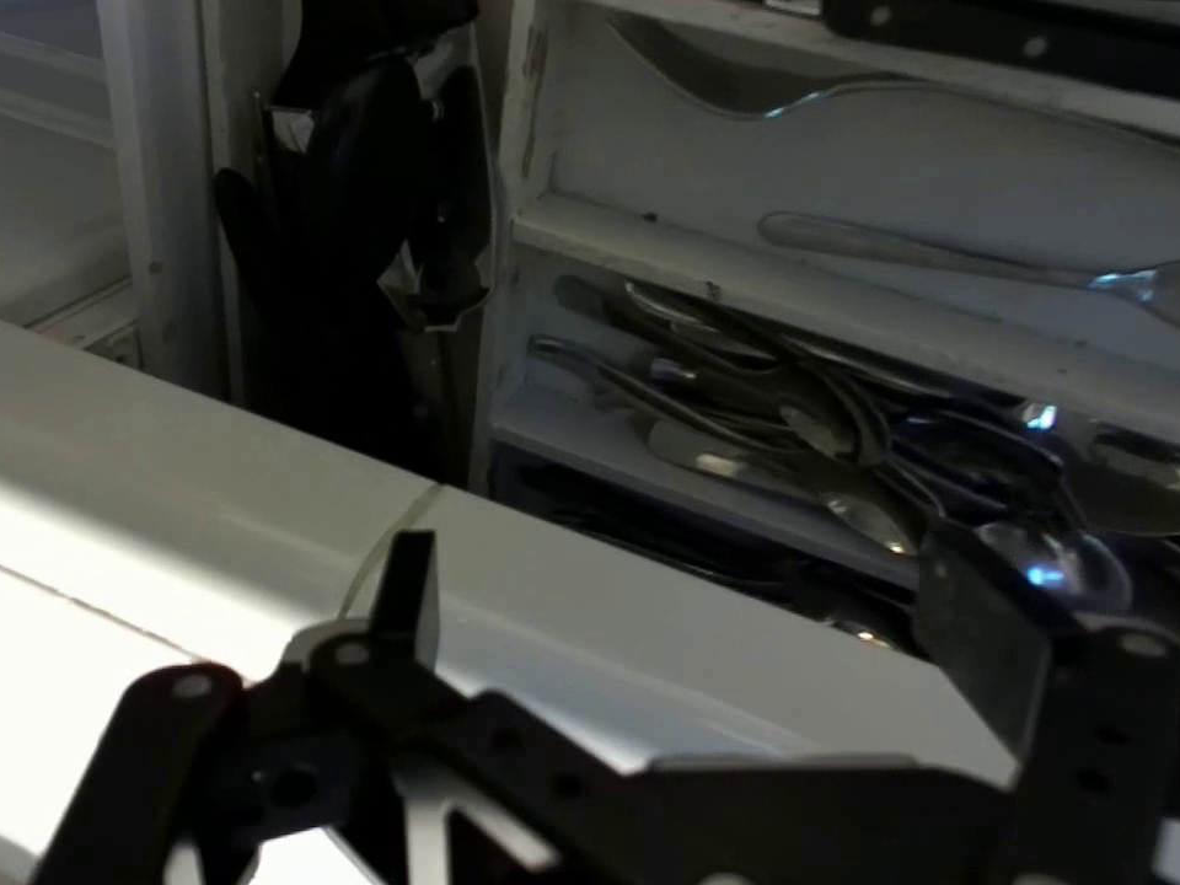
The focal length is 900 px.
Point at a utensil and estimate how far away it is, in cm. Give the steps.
Position in the image: (1148, 487)
Opposite edges: (1106, 530), (1137, 434)
Span in pixels = √((1137 − 1106)² + (530 − 434)²) = 101 px
Actual span ≈ 3.2 cm
Depth = focal length × actual span / span in pixels = 900 × 3.2 / 101 = 28.5 cm
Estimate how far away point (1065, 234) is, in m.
0.27
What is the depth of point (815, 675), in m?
0.21
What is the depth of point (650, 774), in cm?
8.6
